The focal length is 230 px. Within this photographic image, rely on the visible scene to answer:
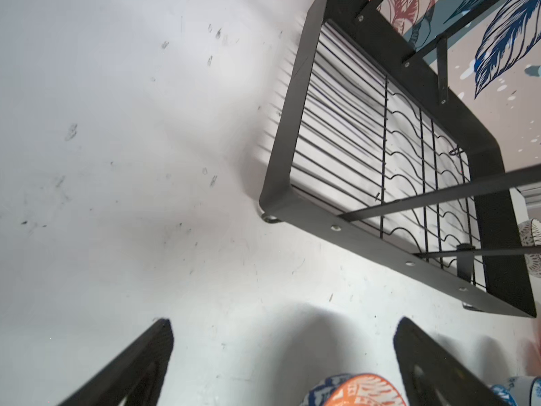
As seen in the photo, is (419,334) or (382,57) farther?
(382,57)

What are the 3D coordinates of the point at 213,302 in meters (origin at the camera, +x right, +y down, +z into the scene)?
(-0.044, 0.072, 0.180)

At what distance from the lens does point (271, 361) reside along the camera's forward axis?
19.0cm

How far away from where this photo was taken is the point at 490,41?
1.284 feet

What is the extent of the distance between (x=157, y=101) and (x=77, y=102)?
5.2 centimetres

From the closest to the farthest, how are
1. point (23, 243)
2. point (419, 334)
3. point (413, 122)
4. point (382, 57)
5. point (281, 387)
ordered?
point (419, 334), point (23, 243), point (281, 387), point (382, 57), point (413, 122)

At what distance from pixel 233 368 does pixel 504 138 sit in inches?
30.11

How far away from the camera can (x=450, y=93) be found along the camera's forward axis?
347 millimetres

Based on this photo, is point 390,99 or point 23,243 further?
point 390,99

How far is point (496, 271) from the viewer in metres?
0.342

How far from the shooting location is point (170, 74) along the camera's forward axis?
0.675ft

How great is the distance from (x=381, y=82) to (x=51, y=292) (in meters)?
0.421

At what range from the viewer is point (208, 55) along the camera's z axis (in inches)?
8.97

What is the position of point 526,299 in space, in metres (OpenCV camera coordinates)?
(0.360, 0.127, 0.303)

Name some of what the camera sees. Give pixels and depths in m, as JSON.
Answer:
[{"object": "orange-white bowl", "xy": [366, 391], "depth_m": 0.180}]

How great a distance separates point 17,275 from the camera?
13.6cm

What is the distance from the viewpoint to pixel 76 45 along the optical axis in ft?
0.578

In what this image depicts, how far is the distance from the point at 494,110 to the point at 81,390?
747 millimetres
